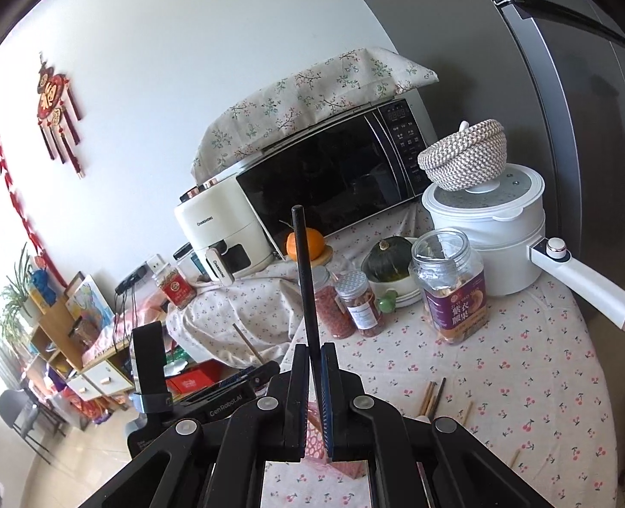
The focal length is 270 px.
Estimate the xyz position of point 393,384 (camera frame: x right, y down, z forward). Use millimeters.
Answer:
(127, 200, 363)

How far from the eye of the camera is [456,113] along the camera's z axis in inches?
23.06

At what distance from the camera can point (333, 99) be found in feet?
1.65

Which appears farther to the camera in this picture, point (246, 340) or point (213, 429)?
point (246, 340)

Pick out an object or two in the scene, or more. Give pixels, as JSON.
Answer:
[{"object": "black chopstick", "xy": [305, 274]}]

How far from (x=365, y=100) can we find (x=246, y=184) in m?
0.33

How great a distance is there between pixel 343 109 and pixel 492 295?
0.47 meters

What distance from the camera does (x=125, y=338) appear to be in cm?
86.2

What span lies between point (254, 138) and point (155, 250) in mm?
774

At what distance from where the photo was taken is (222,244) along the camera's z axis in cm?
70.9

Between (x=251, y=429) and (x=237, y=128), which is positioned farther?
(x=237, y=128)

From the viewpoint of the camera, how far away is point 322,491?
0.816ft

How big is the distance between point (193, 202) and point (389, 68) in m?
0.59

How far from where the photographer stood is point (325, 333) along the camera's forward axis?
53.9 cm

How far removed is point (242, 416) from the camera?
0.210ft

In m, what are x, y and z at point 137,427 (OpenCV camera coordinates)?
(-0.132, 0.123, 0.131)

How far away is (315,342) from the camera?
0.378 feet
